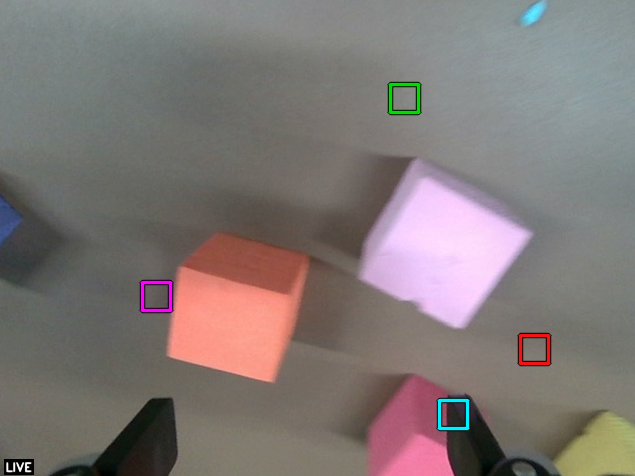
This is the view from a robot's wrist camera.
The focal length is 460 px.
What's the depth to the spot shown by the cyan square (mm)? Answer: Roughly 137 millimeters.
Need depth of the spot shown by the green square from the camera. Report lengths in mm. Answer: Roughly 257 millimeters from the viewpoint.
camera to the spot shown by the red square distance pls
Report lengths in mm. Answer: 297 millimeters or so.
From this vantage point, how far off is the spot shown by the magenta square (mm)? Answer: Maybe 325 millimeters.
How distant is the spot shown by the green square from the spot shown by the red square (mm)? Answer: Approximately 184 millimeters.
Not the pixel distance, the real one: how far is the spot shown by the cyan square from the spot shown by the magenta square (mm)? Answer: Roughly 242 millimeters in a straight line.
